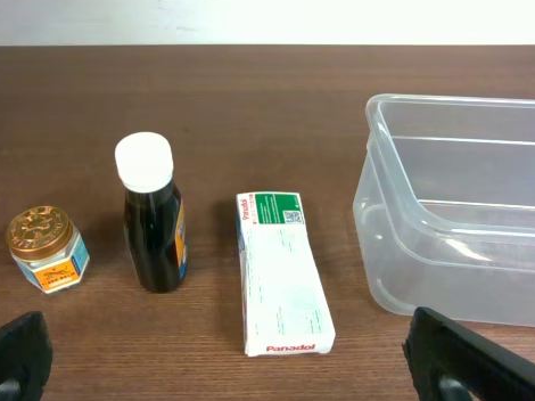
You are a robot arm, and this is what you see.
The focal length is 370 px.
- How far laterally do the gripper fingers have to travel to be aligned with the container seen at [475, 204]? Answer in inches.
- 8.5 in right.
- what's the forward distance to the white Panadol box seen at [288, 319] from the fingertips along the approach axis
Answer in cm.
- Around 9.5 cm.
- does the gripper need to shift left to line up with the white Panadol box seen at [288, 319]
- No.
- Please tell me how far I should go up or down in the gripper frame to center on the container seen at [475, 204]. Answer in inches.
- 3.0 in down.
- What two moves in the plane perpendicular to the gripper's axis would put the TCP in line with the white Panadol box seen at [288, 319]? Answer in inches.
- 1.3 in right, 3.5 in down.
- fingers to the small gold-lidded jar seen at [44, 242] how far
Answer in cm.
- Around 17.8 cm.
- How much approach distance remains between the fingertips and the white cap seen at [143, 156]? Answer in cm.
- Around 11.6 cm.
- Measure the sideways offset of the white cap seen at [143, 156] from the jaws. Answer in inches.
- 1.8 in left.
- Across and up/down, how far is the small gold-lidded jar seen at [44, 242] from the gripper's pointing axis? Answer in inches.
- 4.6 in left, 2.1 in down.
